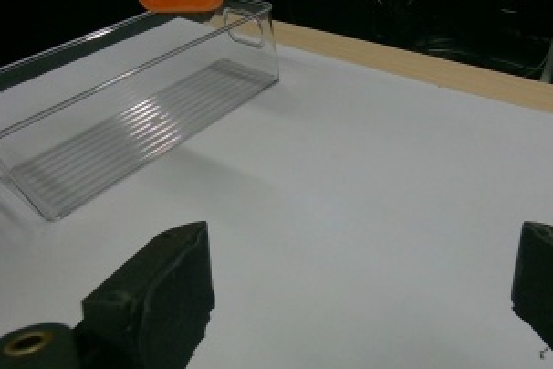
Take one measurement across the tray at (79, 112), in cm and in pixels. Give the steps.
Physical size ≈ 12.3 cm
Opposite edges: (95, 33), (145, 164)
Size in the image = √((145 - 95)² + (164 - 33)²) = 140 px
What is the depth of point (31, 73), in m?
0.320
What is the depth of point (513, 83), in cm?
42.2
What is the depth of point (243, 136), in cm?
34.5
